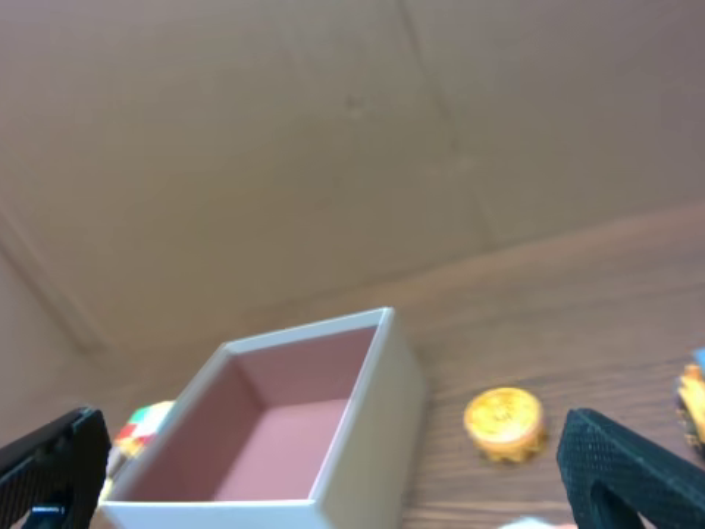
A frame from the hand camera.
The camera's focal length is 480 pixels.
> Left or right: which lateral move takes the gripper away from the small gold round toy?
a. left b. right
a. left
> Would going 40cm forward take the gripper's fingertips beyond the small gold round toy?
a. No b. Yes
b. Yes
